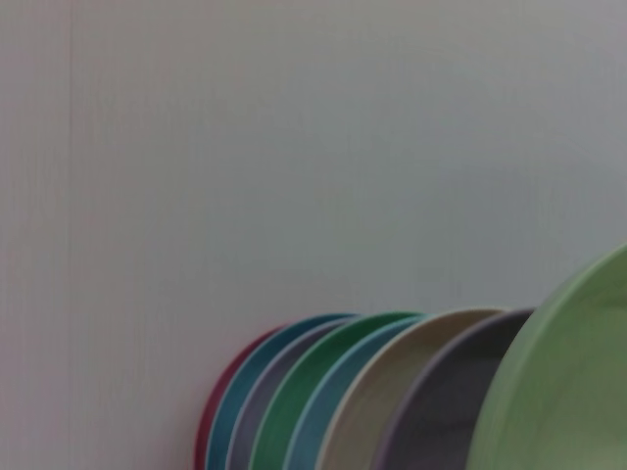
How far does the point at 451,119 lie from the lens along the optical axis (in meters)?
0.451

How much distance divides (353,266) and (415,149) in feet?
0.327

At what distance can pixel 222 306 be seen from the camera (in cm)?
42.2

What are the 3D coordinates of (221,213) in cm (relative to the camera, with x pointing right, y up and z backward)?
(-6.2, 1.7, -43.5)

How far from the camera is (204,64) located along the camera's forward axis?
456mm

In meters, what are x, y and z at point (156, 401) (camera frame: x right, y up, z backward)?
(-0.102, -0.111, -0.406)

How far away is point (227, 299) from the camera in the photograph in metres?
0.424

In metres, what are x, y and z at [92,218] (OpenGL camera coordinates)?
(-0.152, 0.013, -0.427)

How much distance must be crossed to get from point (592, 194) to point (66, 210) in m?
0.397

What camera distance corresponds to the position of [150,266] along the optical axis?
42.6 cm

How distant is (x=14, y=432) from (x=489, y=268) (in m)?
0.345

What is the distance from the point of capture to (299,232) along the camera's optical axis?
1.418 feet

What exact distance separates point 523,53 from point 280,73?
0.636 ft

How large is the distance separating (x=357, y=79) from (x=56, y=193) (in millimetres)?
231

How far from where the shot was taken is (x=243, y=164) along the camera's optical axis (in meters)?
0.442

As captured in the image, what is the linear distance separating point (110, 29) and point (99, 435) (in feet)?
0.939

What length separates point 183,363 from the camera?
0.412 metres

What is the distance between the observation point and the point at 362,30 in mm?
452
